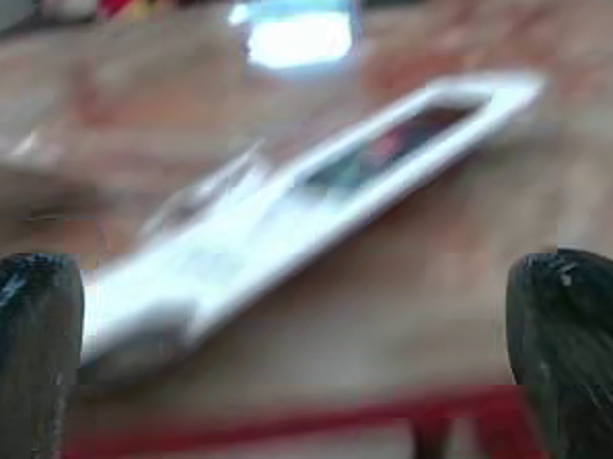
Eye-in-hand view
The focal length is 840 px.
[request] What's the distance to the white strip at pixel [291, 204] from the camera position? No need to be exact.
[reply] About 34 cm from the camera.
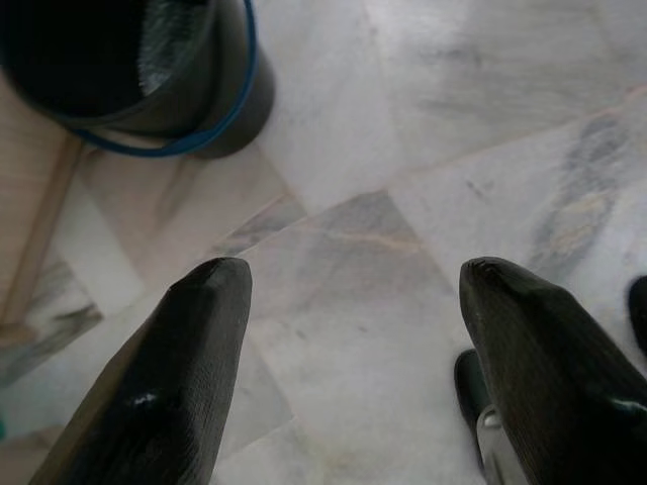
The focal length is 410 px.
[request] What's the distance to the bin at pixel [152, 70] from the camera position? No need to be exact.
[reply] About 69 cm from the camera.
